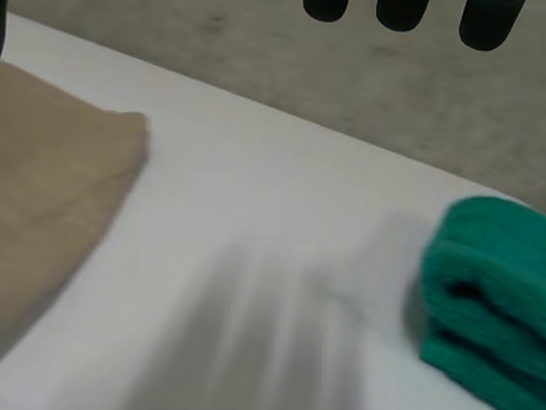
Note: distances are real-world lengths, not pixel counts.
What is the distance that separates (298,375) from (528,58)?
513 millimetres

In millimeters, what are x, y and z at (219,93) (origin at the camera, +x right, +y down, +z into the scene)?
(-65, -134, 667)

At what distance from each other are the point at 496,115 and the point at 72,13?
529mm

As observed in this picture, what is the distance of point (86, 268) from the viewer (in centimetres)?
27.9

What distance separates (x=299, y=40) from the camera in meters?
0.655

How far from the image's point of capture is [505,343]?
0.279 metres

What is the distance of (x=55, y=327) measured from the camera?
0.235m

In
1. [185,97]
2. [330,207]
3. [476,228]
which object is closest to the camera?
[476,228]

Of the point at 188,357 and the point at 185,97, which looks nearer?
the point at 188,357

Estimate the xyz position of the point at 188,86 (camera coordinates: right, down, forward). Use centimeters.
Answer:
(-10.1, -14.1, 65.4)

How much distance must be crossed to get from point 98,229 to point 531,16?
52.3 centimetres

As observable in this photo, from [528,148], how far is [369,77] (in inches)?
7.88

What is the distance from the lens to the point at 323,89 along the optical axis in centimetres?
67.3

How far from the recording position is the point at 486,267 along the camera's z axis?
0.280m

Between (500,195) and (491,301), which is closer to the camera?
(491,301)

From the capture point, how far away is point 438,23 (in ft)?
2.058

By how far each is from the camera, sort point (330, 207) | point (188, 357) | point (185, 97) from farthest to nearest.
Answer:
point (185, 97), point (330, 207), point (188, 357)

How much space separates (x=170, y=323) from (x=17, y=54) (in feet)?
1.388

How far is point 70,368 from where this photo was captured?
217 mm

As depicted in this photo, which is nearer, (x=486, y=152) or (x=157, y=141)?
(x=157, y=141)

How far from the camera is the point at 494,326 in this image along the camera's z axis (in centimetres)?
28.0

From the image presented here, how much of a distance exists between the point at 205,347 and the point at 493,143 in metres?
0.523

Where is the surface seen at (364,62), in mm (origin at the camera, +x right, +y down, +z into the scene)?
(104, -165, 655)
